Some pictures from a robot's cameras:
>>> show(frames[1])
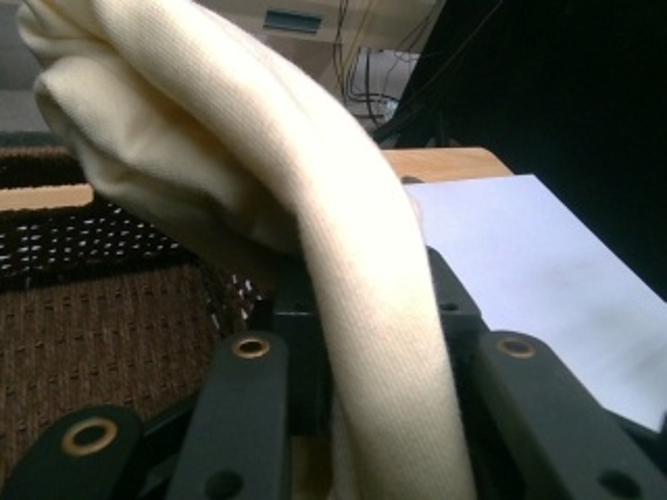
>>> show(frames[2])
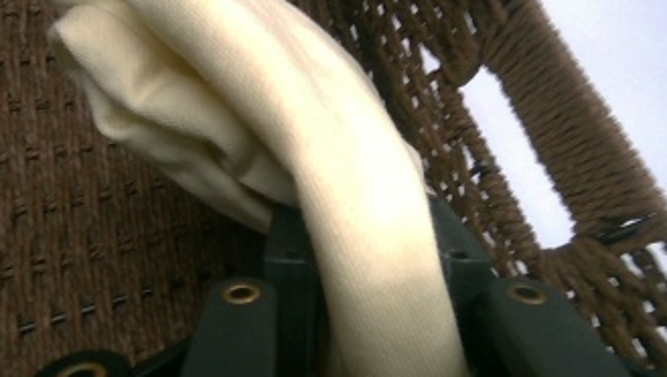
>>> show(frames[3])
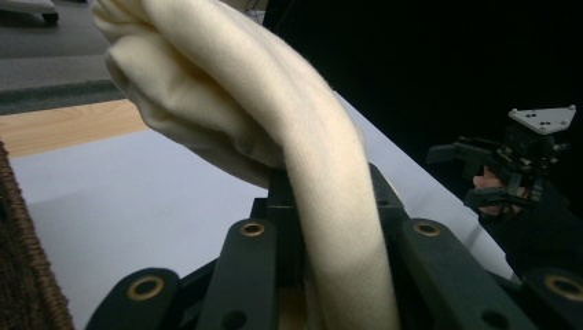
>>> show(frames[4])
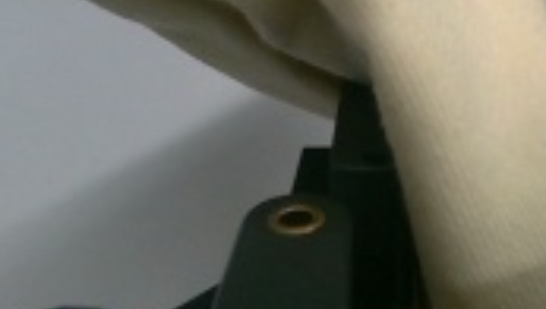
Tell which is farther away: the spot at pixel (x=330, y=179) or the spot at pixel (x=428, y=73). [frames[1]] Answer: The spot at pixel (x=428, y=73)
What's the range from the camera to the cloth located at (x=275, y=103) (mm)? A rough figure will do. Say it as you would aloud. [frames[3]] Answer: Seventy-three millimetres
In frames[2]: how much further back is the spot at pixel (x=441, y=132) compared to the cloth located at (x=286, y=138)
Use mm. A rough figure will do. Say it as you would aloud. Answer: One hundred twenty-seven millimetres
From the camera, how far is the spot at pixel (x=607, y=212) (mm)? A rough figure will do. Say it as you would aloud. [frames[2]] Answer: One hundred forty-five millimetres
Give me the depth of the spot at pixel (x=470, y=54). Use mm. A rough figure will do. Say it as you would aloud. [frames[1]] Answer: One thousand five hundred thirty millimetres
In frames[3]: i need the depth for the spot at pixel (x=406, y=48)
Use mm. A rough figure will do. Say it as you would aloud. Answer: One thousand one hundred forty millimetres
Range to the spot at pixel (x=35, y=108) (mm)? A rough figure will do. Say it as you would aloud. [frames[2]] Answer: One hundred ninety-six millimetres
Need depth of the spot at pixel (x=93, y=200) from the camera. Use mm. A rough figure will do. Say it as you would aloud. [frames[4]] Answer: Two hundred forty-three millimetres
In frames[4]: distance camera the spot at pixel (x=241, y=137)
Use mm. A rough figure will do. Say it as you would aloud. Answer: Two hundred seventy millimetres
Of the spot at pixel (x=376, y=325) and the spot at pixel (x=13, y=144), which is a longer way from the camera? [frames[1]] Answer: The spot at pixel (x=13, y=144)
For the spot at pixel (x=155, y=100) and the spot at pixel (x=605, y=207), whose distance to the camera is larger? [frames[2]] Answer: The spot at pixel (x=605, y=207)
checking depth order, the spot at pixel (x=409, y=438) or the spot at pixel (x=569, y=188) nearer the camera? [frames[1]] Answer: The spot at pixel (x=409, y=438)
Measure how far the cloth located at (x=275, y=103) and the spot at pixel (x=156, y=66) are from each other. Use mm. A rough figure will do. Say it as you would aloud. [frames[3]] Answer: Forty millimetres
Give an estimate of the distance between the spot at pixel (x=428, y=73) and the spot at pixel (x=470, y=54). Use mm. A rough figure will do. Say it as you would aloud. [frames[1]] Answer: One hundred fifty-four millimetres
